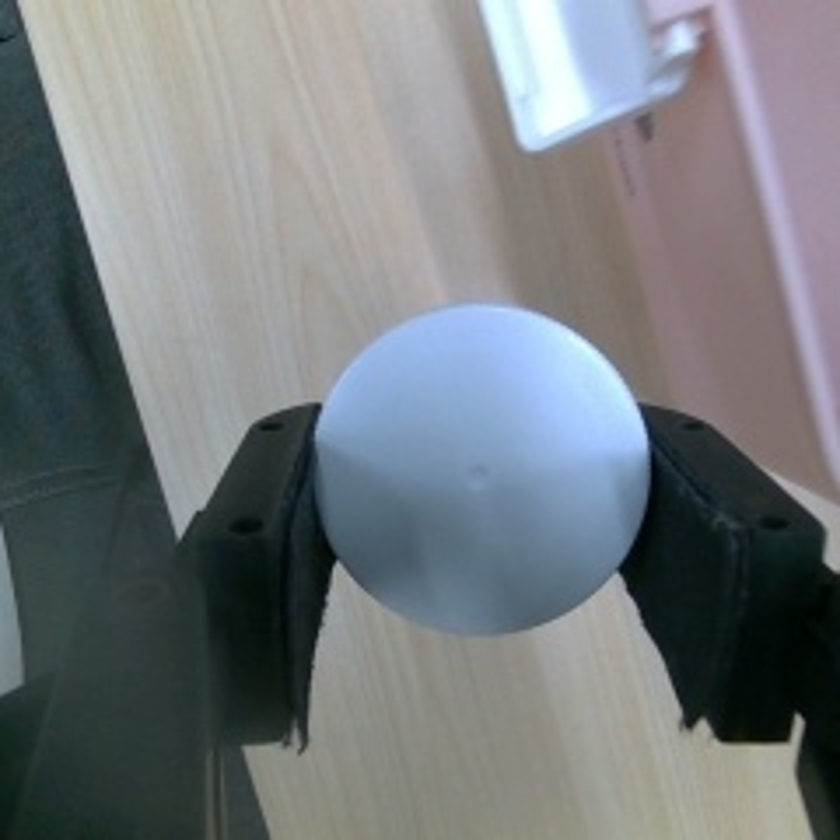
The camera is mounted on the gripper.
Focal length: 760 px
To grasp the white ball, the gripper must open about 0.040 metres.
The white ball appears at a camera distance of 0.089 metres.
